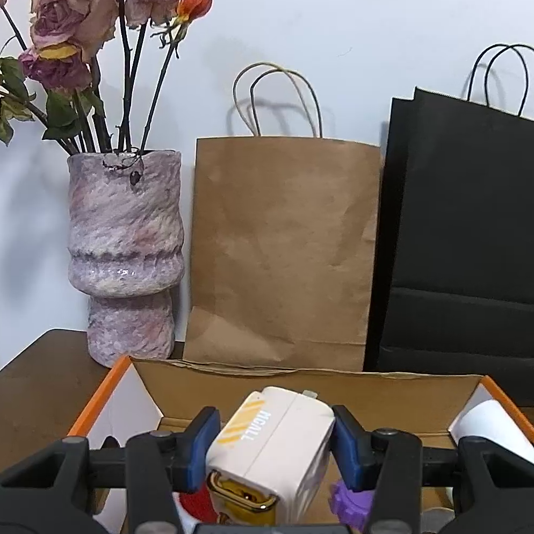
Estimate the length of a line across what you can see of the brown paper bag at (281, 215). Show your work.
Real size ≈ 20.3 cm
Opposite edges: (193, 210), (376, 221)
Apparent size = √((376 - 193)² + (221 - 210)²) = 183 px
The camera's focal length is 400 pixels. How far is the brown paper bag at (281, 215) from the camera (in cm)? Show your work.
Depth = focal length × real size / apparent size = 400 × 20.3 / 183 = 44.4 cm
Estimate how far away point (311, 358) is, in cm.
43.3
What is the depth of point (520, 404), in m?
0.413
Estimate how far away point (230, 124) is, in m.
0.436
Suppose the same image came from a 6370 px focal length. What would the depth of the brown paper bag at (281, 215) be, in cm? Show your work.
Depth = focal length × real size / apparent size = 6370 × 20.3 / 183 = 706.6 cm
